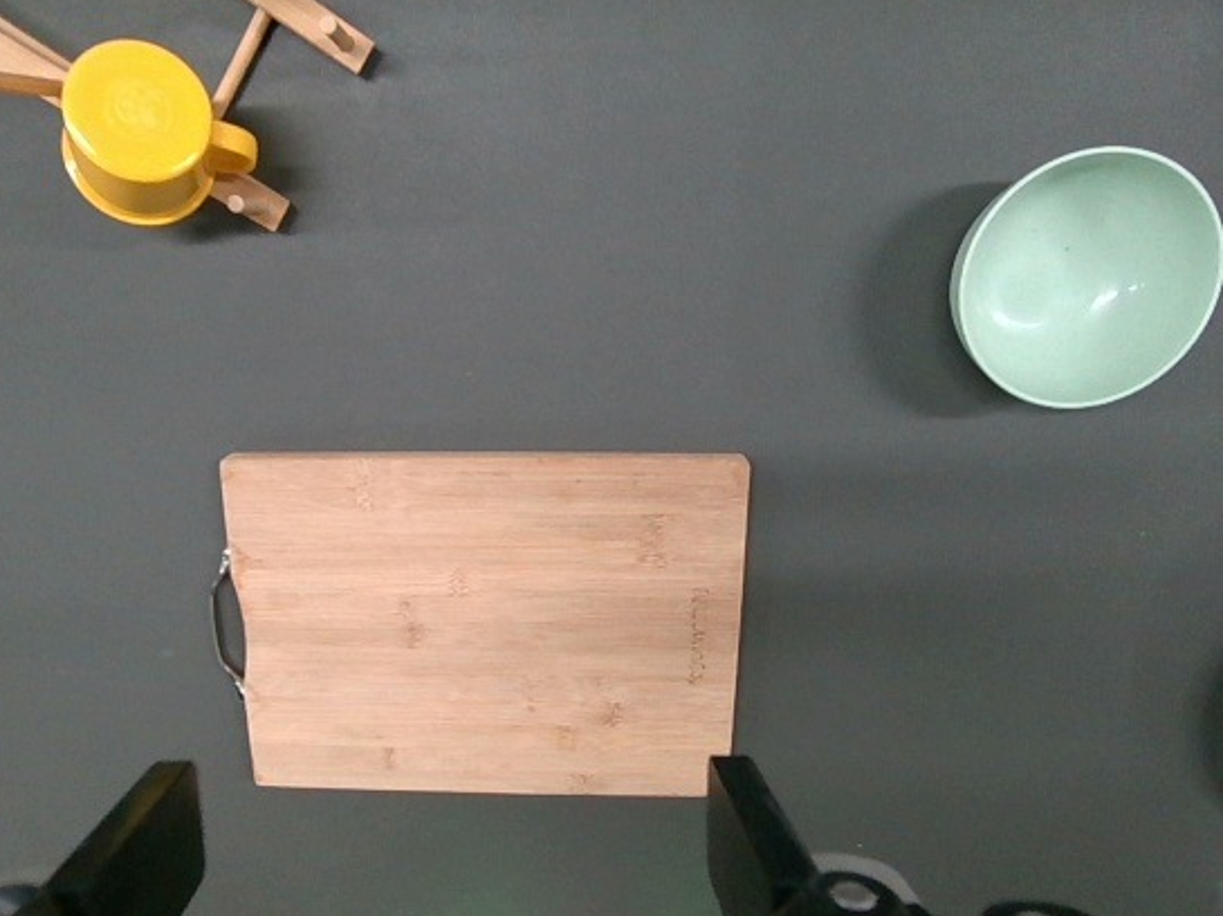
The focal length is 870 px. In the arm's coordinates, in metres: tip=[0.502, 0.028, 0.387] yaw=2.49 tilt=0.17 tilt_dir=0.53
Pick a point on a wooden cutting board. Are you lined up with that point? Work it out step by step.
Wooden cutting board: pixel (497, 623)
Spot straight below the gripper: (535, 432)
Offset right in the picture ≈ -0.027 m
Offset up in the picture ≈ -0.125 m
Picture right, in the arm's axes = (cos(yaw), sin(yaw)) = (cos(2.49), sin(2.49)) = (-0.795, 0.606)
Picture up, in the arm's axes = (-sin(yaw), cos(yaw)) = (-0.606, -0.795)
Move = offset right × picture right + offset up × picture up = -0.027 × (-0.795, 0.606) + (-0.125) × (-0.606, -0.795) = (0.097, 0.083) m
New position = tip + move = (0.502, 0.028) + (0.097, 0.083) = (0.599, 0.111) m
Distance to move = √(0.097² + 0.083²) = 0.128 m
Lined up (within 0.02 m)? 0.128 ≥ 0.02, so no
